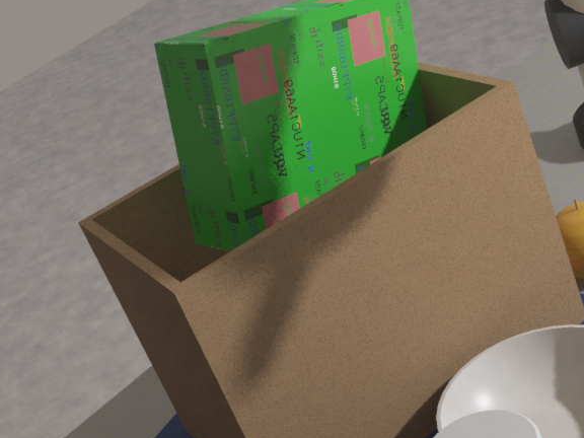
Tell me the distance from the viewpoint to the spot at pixel 537,61.

56.8 inches.

What is the true 3D distance from the box at 288,105 to the bowl at 562,390?

11.7 inches.

depth from camera for the bowl at 562,390

34.2 inches.

Can you estimate how far the spot at pixel 271,432 is from the spot at pixel 472,428?

7.1 inches.

Depth of the spot at pixel 386,308 from the viewer?

33.3 inches.

Where along the depth axis is the box at 288,105, counting from the camera?

33.9 inches.

Say the depth of the spot at pixel 431,315.

34.1 inches.

